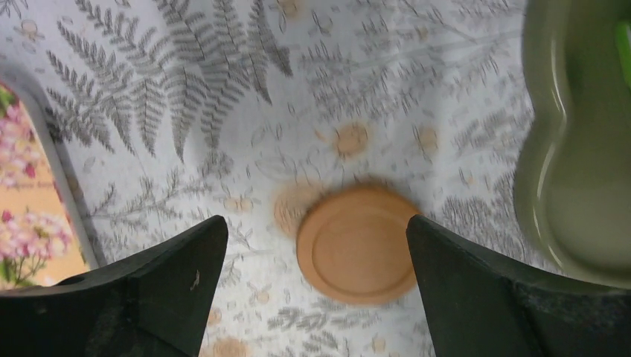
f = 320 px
**Question:** Depth comparison between the surface at (531, 144) and the surface at (45, 270): which is farther? Reply in plain English.
**Answer:** Of the surface at (531, 144) and the surface at (45, 270), the more distant from the viewpoint is the surface at (45, 270).

**Question:** Depth comparison between the surface at (563, 256) and the surface at (208, 299): which is farther? Reply in plain English.
**Answer:** Of the surface at (563, 256) and the surface at (208, 299), the more distant from the viewpoint is the surface at (563, 256).

**Question:** What's the z-distance of the surface at (484, 175) from the camera? [mm] Reply in plain English.
**Answer:** The surface at (484, 175) lies at roughly 197 mm from the camera.

**Question:** The surface at (99, 37): less than 300 mm from camera?
**Answer:** yes

**Question:** Along the viewing direction, how far away is the surface at (250, 140)? [mm] Reply in plain English.
**Answer:** The camera is separated from the surface at (250, 140) by 193 mm.

